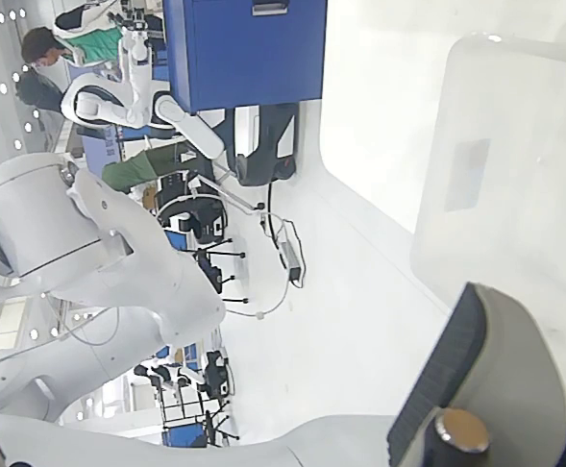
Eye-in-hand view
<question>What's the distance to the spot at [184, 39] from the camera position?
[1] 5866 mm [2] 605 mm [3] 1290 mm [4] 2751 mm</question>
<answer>3</answer>
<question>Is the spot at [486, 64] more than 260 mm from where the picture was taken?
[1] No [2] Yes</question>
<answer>2</answer>
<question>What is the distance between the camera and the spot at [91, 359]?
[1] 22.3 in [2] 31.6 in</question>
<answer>1</answer>
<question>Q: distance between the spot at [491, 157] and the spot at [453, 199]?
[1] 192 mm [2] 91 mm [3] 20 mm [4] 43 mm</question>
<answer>4</answer>
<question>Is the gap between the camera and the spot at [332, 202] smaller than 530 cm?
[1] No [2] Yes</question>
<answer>2</answer>
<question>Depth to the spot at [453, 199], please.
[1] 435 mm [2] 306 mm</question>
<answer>1</answer>
